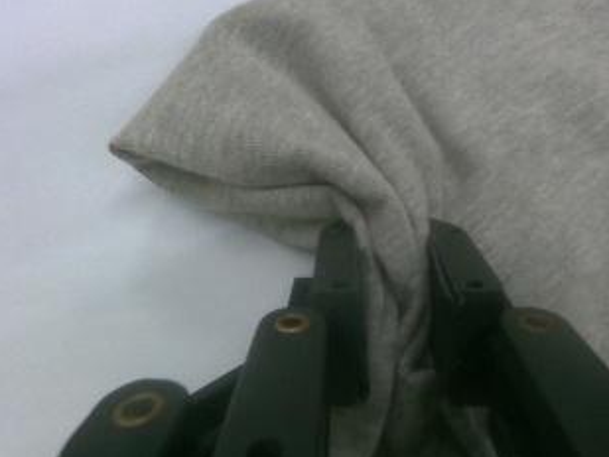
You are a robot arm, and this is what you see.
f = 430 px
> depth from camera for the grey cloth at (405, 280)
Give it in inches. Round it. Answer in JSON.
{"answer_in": 3}
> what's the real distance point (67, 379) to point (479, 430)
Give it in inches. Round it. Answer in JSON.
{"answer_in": 4}
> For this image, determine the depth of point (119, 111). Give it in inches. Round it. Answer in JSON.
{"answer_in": 5}
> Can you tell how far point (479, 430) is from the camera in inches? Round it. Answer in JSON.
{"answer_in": 3}
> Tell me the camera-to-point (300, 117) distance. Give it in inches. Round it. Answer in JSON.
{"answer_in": 3}
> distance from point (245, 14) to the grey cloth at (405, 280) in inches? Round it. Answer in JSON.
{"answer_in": 3}
